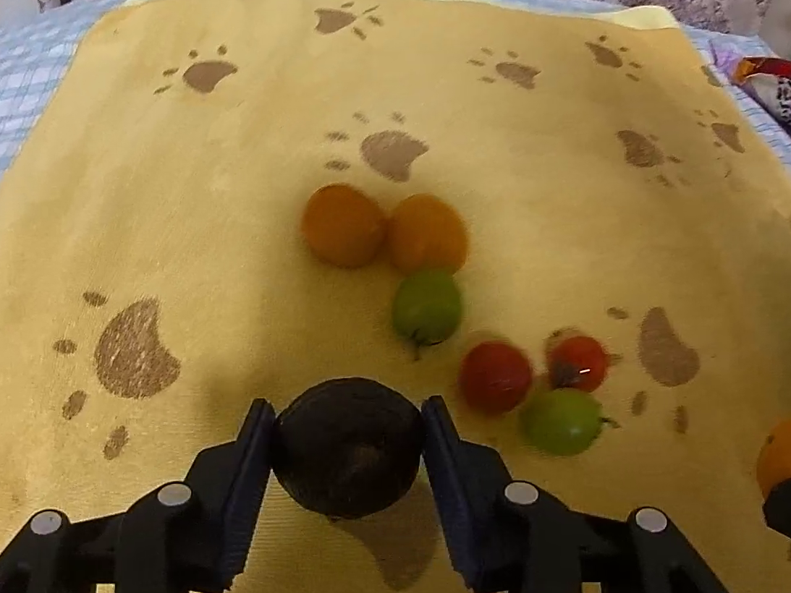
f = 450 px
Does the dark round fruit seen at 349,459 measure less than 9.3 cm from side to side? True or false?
true
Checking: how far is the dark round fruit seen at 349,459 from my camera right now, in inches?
3.9 in
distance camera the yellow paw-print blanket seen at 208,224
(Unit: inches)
8.0 in
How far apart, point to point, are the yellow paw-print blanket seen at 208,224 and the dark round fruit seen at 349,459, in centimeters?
14.4 cm
